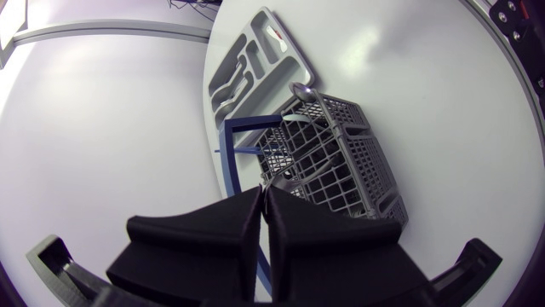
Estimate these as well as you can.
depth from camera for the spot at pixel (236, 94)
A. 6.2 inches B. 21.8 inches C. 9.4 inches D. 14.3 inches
B. 21.8 inches
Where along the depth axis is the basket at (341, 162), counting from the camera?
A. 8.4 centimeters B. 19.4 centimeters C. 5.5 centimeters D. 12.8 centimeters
B. 19.4 centimeters
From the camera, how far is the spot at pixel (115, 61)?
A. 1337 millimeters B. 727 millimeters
B. 727 millimeters
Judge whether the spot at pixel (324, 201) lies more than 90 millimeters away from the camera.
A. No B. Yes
B. Yes
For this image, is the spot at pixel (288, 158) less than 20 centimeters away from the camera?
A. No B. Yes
A. No
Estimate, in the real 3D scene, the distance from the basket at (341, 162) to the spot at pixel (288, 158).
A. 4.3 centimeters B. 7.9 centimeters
B. 7.9 centimeters
